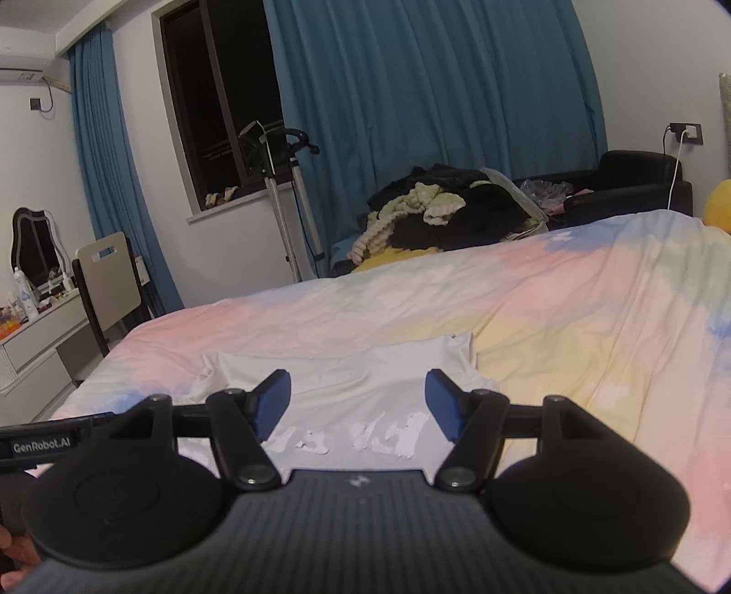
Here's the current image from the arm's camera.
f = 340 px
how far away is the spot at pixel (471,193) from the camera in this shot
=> ~124 centimetres.
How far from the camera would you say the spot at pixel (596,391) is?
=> ~28 centimetres.
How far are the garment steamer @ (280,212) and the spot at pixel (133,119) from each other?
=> ~128 centimetres.
